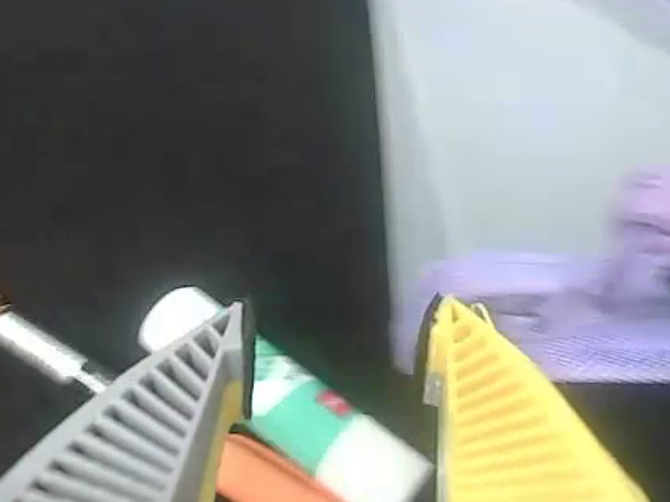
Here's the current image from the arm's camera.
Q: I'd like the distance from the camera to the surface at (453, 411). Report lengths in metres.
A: Approximately 0.11 metres
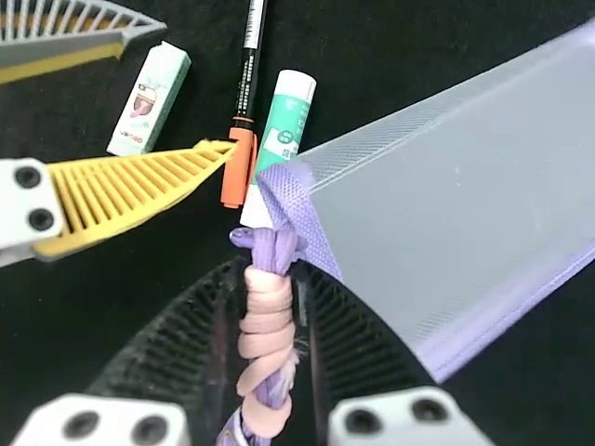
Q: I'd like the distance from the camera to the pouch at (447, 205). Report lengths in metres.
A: Approximately 0.22 metres
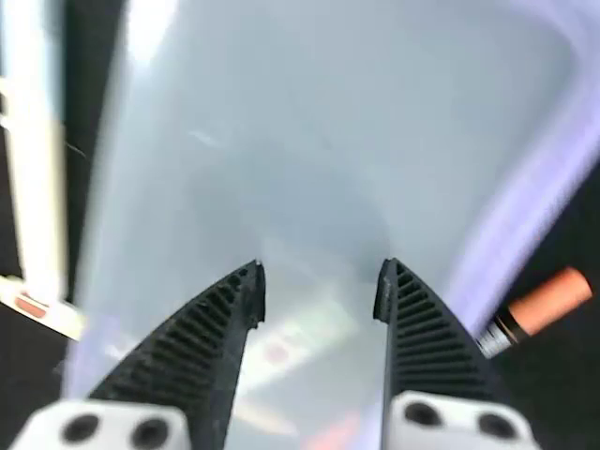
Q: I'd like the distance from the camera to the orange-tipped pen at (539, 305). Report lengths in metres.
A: Approximately 0.16 metres
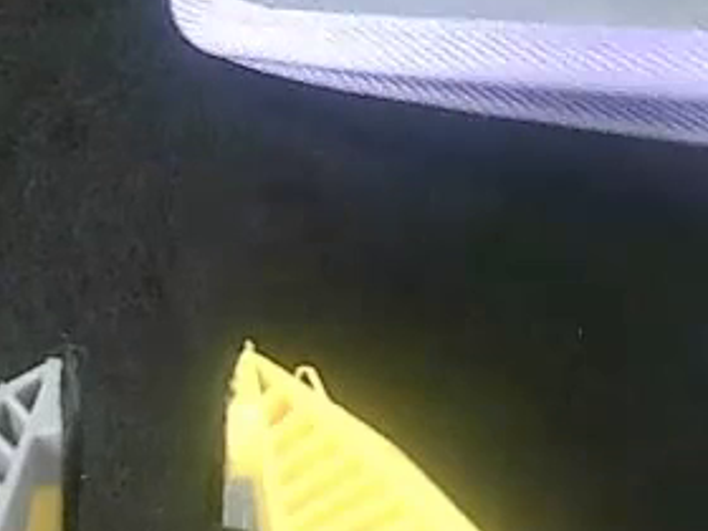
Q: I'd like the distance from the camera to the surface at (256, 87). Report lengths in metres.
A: Approximately 0.23 metres
